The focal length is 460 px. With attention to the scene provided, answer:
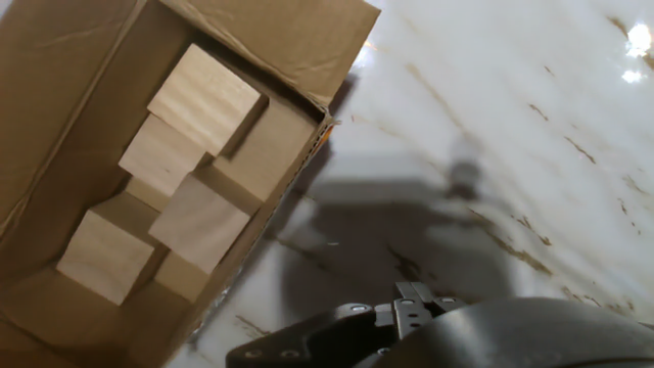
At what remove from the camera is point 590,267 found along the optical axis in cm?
43.6

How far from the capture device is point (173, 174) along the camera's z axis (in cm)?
36.3

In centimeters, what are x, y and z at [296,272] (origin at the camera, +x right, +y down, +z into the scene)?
(-3.4, 8.1, 43.3)

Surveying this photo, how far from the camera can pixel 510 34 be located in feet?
1.306

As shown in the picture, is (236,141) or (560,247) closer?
(236,141)

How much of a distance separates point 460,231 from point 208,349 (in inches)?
10.38

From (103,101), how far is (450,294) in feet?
1.093

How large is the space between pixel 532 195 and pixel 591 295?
0.115m

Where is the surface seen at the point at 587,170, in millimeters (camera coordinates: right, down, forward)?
(229, -14, 420)

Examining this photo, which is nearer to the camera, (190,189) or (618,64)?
(190,189)

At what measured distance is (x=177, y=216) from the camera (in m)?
0.354

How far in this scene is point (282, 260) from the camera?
0.430m

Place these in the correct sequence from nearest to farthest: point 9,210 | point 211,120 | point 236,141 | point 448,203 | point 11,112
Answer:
point 11,112, point 9,210, point 211,120, point 236,141, point 448,203

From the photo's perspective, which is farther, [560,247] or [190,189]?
[560,247]

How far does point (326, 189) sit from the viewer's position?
0.419 meters

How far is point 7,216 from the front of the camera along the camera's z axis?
10.12 inches

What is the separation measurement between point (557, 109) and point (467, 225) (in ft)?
0.421

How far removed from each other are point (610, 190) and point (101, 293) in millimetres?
444

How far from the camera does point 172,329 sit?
1.256ft

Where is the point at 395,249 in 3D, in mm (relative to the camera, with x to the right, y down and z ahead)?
(58, 60, 430)

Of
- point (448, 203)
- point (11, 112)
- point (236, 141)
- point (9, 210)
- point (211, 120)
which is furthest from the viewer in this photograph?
point (448, 203)

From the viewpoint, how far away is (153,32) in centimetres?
28.6

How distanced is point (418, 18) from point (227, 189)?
21.6cm
